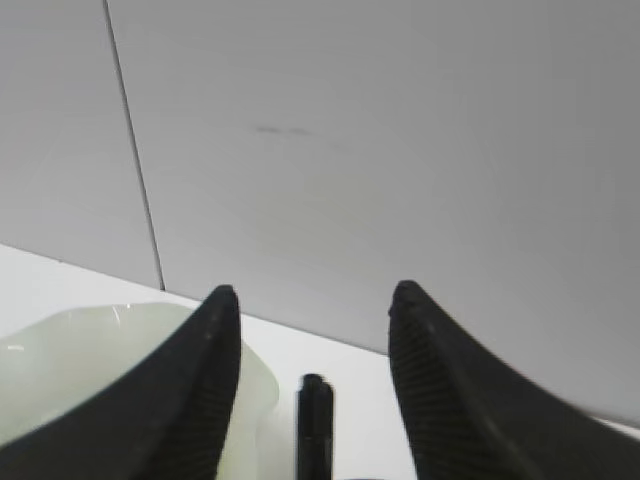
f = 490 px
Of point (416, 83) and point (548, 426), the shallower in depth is point (548, 426).
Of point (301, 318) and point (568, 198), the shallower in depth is point (568, 198).
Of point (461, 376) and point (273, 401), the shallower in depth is point (461, 376).
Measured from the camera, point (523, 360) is thirty-seven centimetres away.
